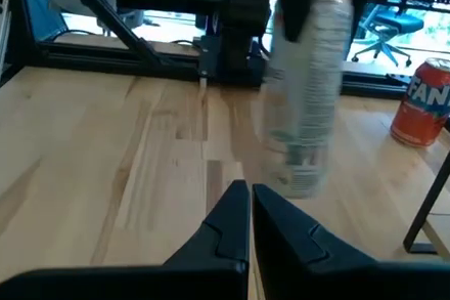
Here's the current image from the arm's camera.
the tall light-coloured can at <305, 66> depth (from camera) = 23 cm
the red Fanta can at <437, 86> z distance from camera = 44 cm
